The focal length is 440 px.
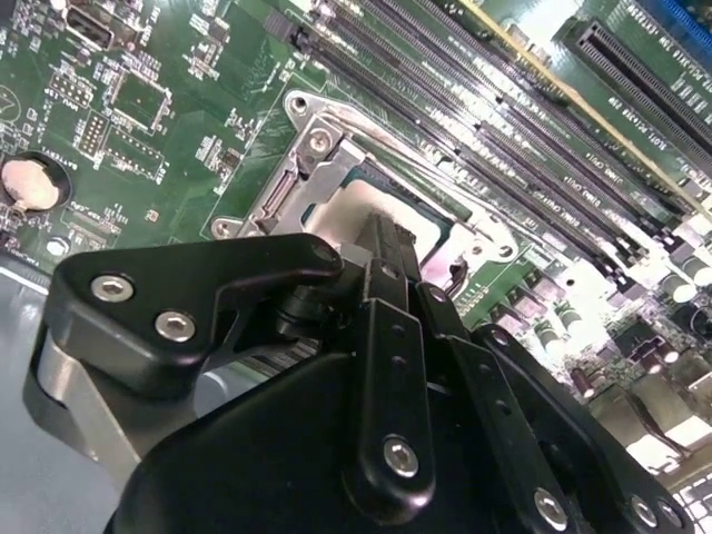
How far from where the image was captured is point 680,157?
0.15 m

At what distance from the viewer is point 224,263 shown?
0.307 feet

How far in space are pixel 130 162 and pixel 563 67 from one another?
0.501 feet

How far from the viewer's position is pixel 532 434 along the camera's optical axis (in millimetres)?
83

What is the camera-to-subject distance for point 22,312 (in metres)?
0.17

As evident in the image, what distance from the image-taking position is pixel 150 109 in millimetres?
151

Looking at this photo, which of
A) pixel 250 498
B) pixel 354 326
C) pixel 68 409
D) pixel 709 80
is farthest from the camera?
pixel 709 80

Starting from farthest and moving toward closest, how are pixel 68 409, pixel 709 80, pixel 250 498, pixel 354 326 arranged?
pixel 709 80 > pixel 354 326 > pixel 68 409 > pixel 250 498

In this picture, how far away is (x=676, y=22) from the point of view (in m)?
0.13

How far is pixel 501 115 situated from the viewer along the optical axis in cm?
14.6

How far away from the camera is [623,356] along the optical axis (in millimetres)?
197

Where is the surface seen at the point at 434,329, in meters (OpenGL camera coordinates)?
(0.020, -0.017, -0.111)

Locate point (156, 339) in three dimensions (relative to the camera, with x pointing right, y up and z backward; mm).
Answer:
(-31, -12, -69)

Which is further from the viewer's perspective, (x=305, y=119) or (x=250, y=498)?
(x=305, y=119)

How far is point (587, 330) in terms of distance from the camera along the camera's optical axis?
191mm

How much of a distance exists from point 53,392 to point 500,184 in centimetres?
14.3

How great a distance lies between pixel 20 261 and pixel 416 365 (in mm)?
181

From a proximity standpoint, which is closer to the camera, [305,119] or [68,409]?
[68,409]

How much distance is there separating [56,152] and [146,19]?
0.06 meters

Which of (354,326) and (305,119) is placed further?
(305,119)

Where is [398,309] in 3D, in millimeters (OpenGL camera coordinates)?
(10, -11, -104)

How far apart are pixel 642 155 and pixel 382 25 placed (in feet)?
0.33

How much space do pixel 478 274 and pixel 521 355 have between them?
2.57 inches
